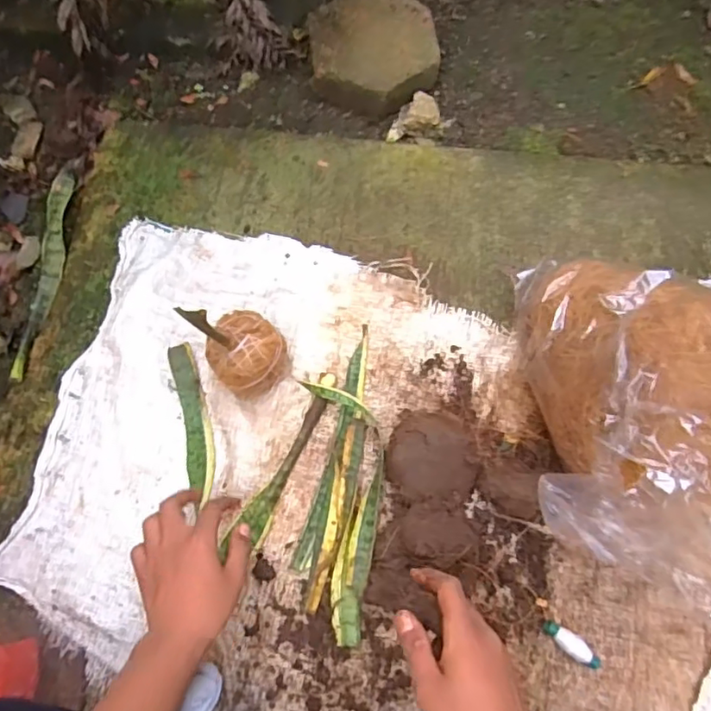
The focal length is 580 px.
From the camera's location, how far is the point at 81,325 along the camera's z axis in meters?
0.738

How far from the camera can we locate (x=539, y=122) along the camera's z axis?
0.885 metres

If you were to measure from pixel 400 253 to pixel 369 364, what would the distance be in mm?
164

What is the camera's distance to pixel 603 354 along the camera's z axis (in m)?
0.568

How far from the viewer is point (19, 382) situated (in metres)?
0.707

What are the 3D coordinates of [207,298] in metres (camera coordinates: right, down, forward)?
(-0.188, -0.072, 0.738)

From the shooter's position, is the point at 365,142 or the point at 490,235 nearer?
the point at 490,235

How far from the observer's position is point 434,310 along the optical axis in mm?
734

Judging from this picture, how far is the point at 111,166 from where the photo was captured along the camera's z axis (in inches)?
32.63

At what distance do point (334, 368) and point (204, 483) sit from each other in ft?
0.655

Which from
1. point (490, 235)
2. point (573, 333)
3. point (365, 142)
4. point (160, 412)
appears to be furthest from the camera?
point (365, 142)

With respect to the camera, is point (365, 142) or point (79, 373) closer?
point (79, 373)

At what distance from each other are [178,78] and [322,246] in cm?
41.2

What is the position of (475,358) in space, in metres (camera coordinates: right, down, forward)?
(0.147, 0.004, 0.710)

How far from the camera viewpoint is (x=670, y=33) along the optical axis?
36.79 inches

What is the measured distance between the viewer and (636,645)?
602 mm

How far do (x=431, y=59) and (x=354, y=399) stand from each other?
545 millimetres

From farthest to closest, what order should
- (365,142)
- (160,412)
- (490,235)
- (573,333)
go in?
(365,142) → (490,235) → (160,412) → (573,333)

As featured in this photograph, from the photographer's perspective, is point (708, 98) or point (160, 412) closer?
point (160, 412)

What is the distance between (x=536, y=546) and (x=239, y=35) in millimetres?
849

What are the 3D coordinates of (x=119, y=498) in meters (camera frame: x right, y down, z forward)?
(-0.267, 0.161, 0.660)

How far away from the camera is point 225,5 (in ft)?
3.025

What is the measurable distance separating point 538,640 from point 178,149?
0.779 meters
